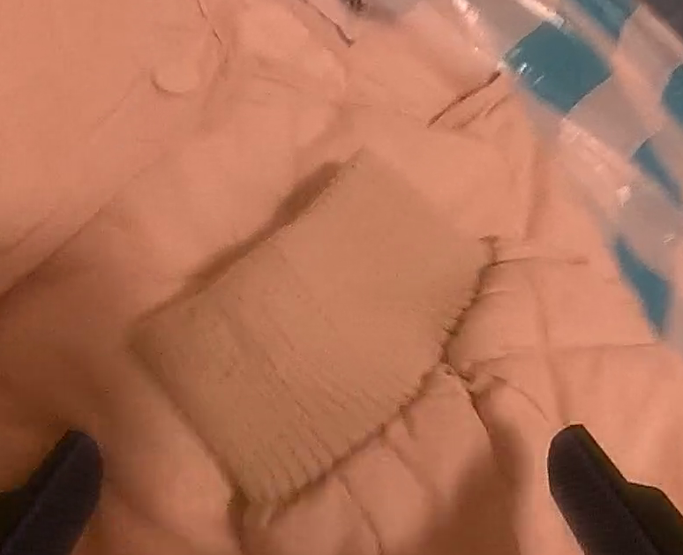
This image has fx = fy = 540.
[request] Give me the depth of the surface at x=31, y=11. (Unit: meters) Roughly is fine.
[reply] Somewhere near 0.14 meters.
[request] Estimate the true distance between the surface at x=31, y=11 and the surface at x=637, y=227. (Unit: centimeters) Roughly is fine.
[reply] 33 centimeters
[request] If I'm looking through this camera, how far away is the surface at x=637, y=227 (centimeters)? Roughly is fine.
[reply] Roughly 30 centimeters from the viewpoint.
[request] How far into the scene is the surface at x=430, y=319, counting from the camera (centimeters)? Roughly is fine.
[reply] Maybe 13 centimeters.
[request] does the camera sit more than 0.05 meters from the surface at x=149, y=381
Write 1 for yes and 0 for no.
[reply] 1
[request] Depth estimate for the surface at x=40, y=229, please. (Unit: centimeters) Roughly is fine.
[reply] It's 11 centimeters away.
